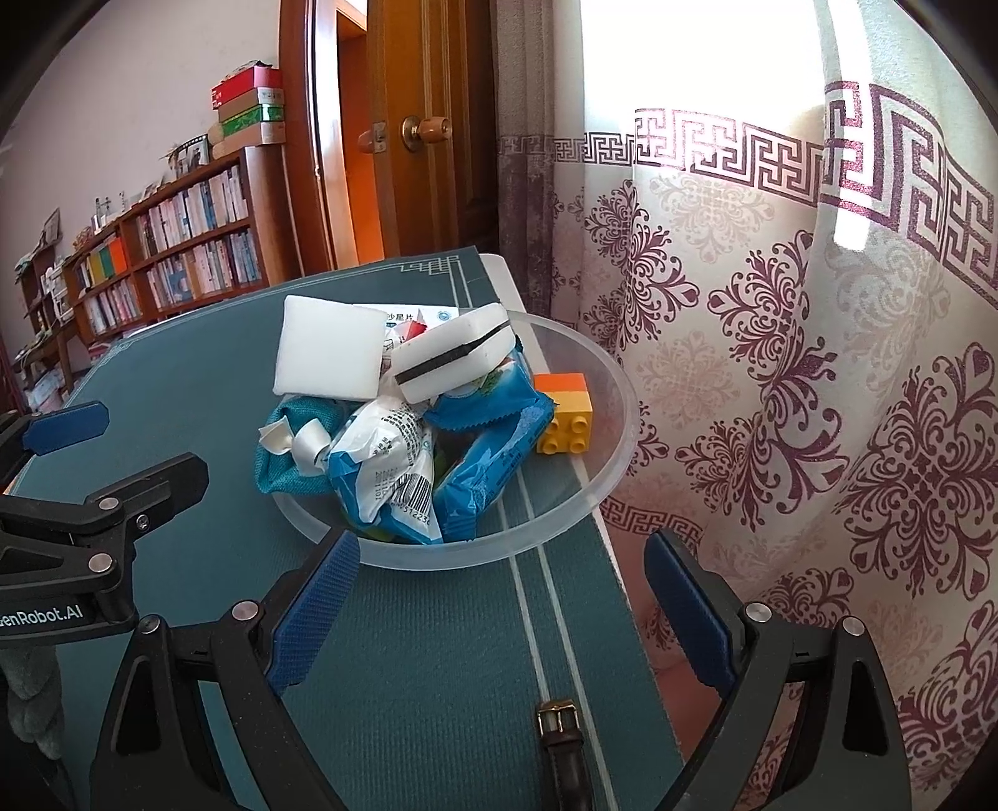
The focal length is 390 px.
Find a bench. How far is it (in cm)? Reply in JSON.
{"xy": [399, 654], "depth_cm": 14.1}
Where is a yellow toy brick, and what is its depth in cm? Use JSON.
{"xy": [567, 418], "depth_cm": 21.0}
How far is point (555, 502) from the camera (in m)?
0.204
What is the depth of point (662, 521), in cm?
41.4
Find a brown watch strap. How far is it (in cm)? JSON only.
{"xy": [564, 749], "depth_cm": 10.1}
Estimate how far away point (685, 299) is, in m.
0.262
